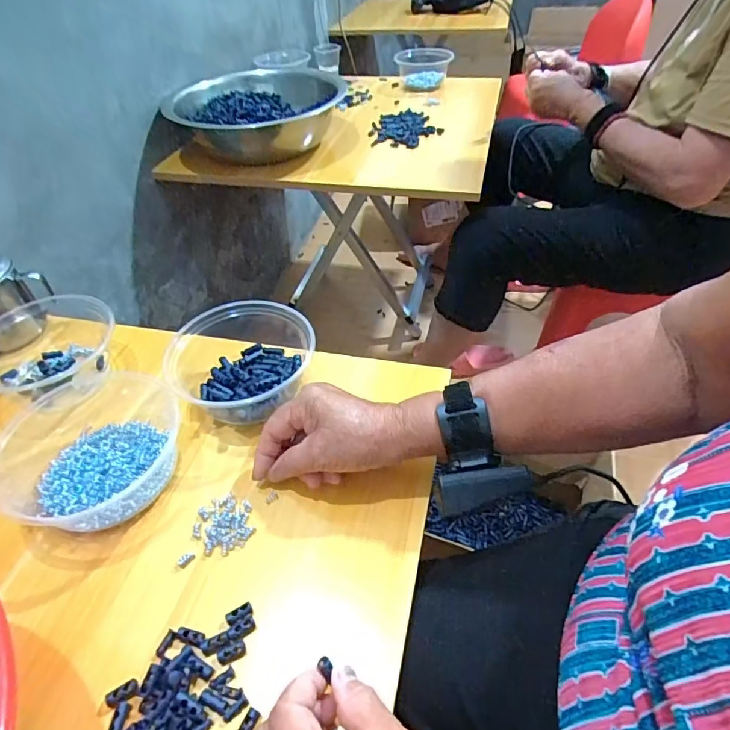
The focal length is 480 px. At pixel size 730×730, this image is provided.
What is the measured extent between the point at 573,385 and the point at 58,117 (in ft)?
2.548

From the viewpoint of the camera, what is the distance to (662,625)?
0.631 ft

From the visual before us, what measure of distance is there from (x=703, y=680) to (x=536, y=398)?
185 millimetres

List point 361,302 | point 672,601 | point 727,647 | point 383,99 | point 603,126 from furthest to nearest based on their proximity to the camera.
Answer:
point 361,302 → point 383,99 → point 603,126 → point 672,601 → point 727,647

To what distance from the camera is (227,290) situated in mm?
1143

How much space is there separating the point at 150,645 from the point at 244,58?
1162mm

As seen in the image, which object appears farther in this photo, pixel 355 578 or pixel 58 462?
pixel 58 462

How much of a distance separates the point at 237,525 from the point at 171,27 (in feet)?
2.940

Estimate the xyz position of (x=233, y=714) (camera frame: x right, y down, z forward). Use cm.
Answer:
(-8.0, 21.4, 29.6)

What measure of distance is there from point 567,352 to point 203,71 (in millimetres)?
943

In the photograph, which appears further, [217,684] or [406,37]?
[406,37]

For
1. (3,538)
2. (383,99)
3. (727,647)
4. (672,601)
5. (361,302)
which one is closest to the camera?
(727,647)

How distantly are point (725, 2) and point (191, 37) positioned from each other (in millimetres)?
872

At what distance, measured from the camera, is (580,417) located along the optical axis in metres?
0.327

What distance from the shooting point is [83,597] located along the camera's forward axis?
35.3 centimetres

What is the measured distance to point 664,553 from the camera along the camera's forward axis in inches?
7.80

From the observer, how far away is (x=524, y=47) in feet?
7.703

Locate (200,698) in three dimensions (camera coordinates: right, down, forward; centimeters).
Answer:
(-10.2, 20.8, 30.1)

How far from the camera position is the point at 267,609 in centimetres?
34.2

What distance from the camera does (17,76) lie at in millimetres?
630

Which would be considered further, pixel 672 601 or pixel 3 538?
pixel 3 538

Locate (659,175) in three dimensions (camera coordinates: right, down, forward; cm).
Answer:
(43.2, -27.8, 70.8)

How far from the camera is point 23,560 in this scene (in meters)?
0.375
